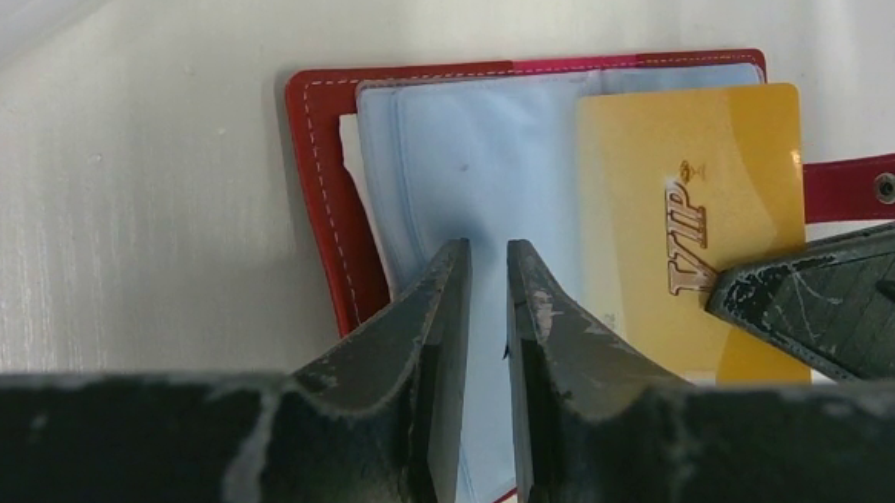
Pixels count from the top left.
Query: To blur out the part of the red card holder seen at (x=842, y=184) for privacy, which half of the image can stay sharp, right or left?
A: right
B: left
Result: B
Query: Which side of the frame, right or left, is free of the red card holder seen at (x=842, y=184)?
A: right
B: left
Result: B
